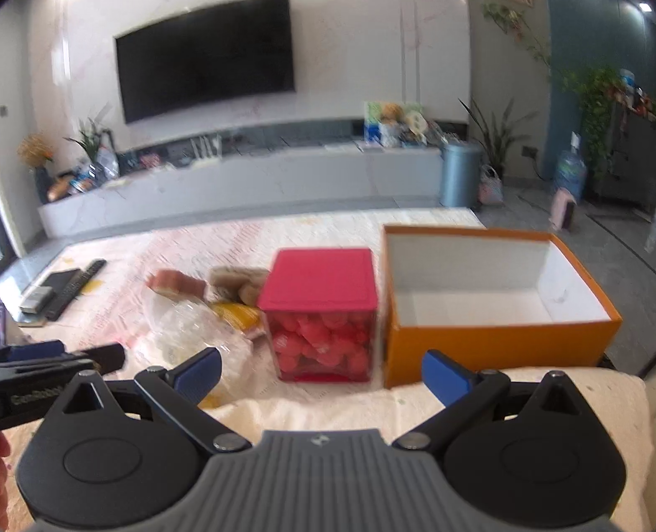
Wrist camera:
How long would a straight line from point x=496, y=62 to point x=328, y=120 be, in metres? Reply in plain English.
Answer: Roughly 1.27m in a straight line.
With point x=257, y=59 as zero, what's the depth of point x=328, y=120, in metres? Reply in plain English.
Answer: About 0.33m further away.
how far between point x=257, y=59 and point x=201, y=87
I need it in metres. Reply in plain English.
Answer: 0.38m
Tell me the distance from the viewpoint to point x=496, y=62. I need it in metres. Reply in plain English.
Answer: Estimated at 1.58m.
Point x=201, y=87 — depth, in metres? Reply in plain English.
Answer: Estimated at 1.58m.
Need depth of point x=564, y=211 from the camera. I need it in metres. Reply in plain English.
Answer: Estimated at 1.39m.
